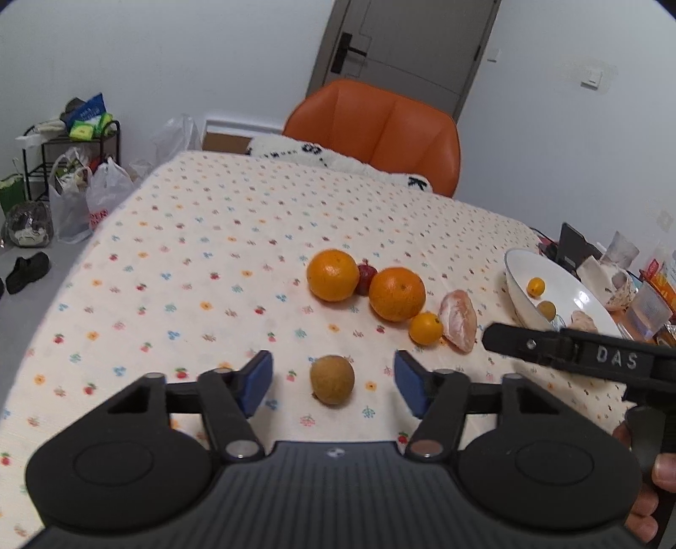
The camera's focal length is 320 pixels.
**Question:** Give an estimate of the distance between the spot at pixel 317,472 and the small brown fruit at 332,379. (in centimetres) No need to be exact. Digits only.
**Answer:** 11

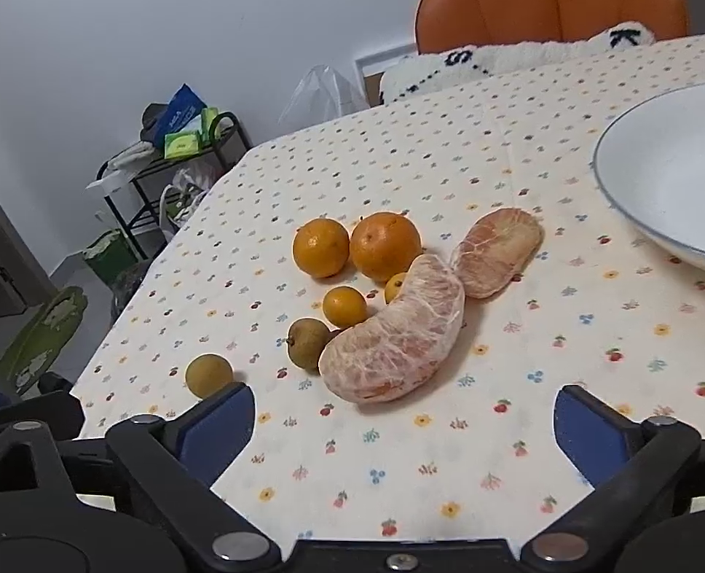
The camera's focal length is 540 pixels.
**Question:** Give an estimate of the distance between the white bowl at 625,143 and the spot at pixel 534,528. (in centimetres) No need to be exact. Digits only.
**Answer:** 24

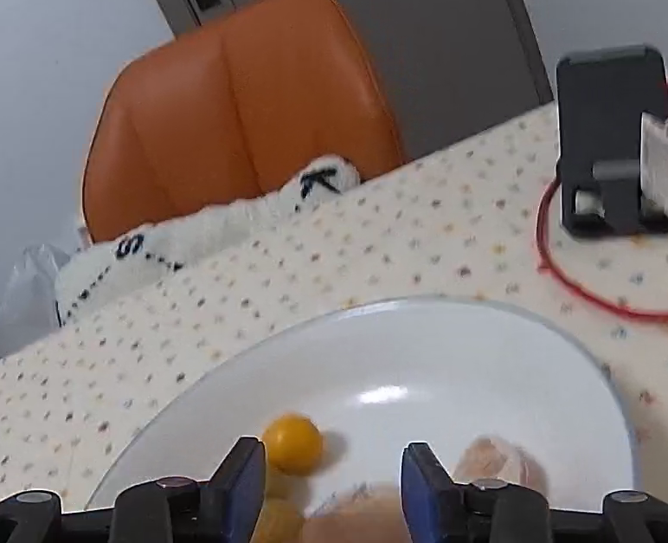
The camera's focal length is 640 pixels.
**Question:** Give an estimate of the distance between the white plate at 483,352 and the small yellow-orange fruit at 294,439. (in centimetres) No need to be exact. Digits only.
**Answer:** 8

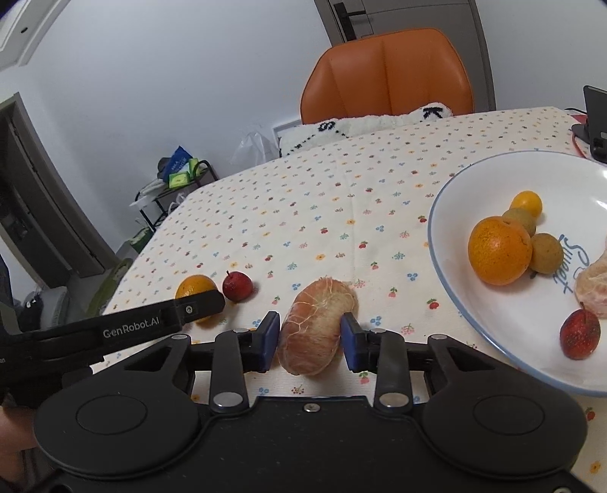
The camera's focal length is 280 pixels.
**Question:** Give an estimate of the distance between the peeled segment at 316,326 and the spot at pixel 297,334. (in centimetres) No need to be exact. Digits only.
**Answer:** 1

